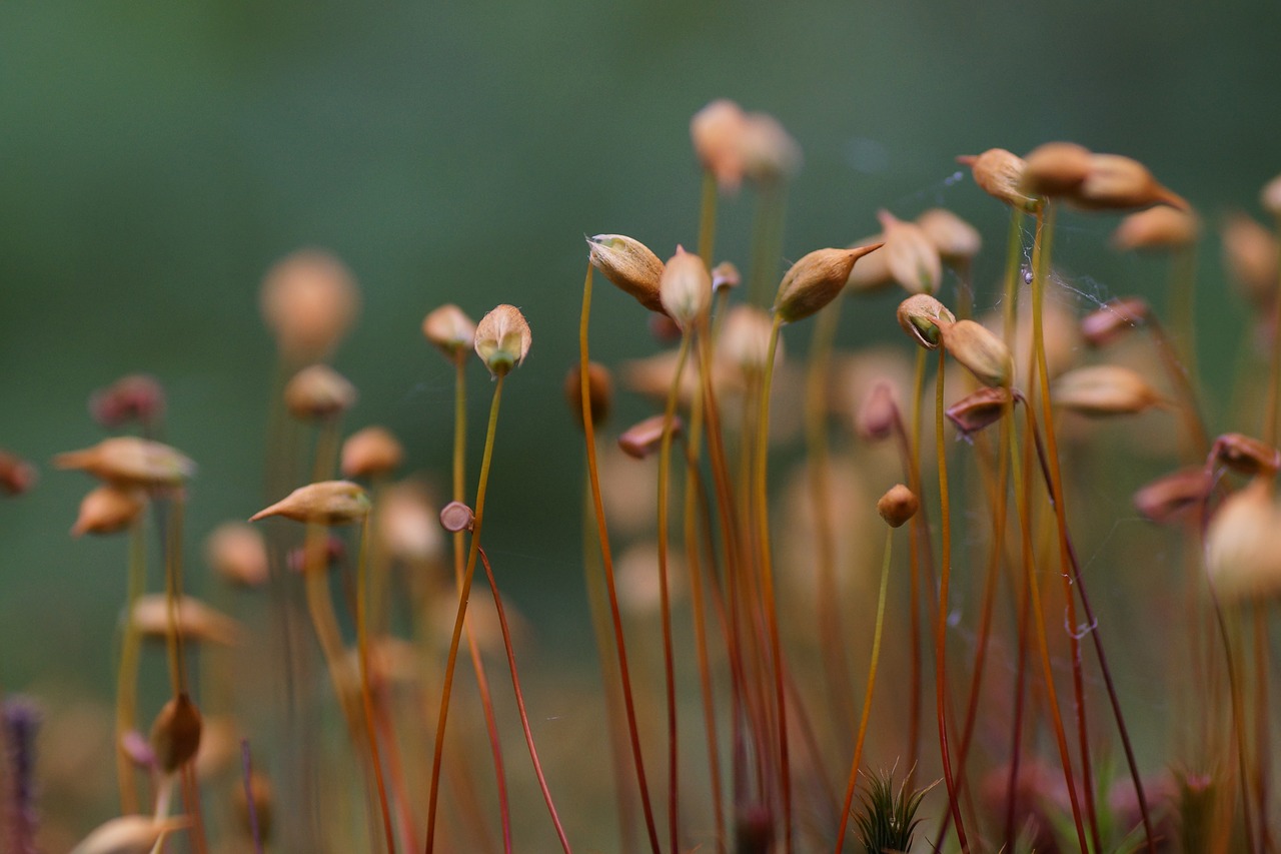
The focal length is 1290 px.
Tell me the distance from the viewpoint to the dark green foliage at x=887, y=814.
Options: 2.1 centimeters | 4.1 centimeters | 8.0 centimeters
4.1 centimeters
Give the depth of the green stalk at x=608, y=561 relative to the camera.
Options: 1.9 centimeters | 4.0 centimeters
4.0 centimeters
